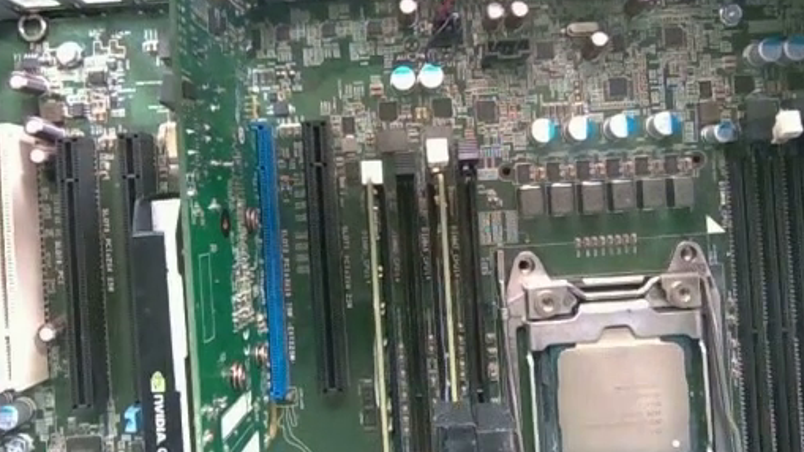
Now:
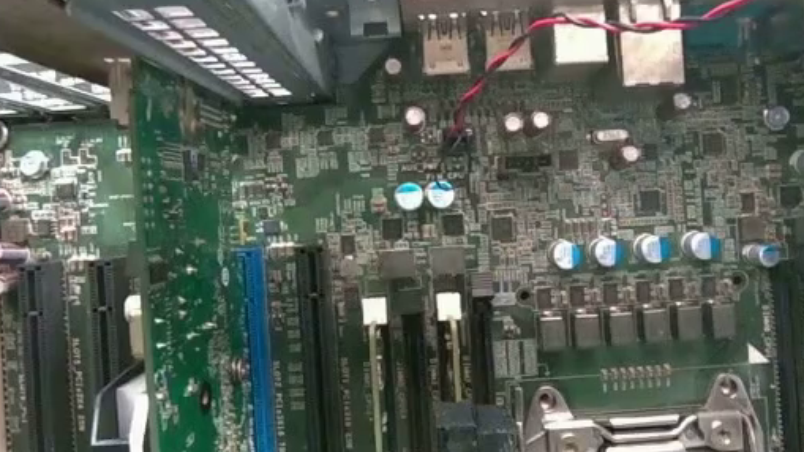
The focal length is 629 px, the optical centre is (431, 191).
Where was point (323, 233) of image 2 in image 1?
[326, 115]
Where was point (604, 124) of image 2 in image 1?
[577, 18]
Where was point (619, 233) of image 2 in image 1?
[591, 115]
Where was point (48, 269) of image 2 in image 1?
[82, 142]
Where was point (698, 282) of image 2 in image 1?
[662, 159]
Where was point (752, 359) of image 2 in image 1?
[710, 229]
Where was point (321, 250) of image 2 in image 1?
[325, 124]
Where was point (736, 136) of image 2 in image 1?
[695, 31]
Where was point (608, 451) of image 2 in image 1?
[581, 308]
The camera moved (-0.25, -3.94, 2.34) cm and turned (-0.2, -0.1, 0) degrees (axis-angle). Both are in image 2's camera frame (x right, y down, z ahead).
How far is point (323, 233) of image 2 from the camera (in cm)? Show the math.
Match in image 1: (326, 115)
Lens distortion: small
With the camera's turn undone = (326, 115) rotated by (0.2, 0.1, 0) degrees = (327, 113)
Shift in y = 113 − 233 = -120 px
Pixels from centre = 113 − 191 = -78 px
Depth = (focal length × move down − pixels from centre × move ahead) / shift = (629 × (-3.94) − (-78) × 2.34) / (-120) = (-2478.26 − (-182.52)) / (-120) = -2295.74 / (-120) = 19.1 cm
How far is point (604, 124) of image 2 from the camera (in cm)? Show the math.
Match in image 1: (577, 18)
Lens distortion: small
With the camera's turn undone = (577, 18) rotated by (0.2, 0.1, 0) degrees = (578, 16)
Shift in y = 16 − 124 = -108 px
Pixels from centre = 16 − 191 = -175 px
Depth = (focal length × move down − pixels from centre × move ahead) / shift = (629 × (-3.94) − (-175) × 2.34) / (-108) = (-2478.26 − (-409.5)) / (-108) = -2068.76 / (-108) = 19.2 cm
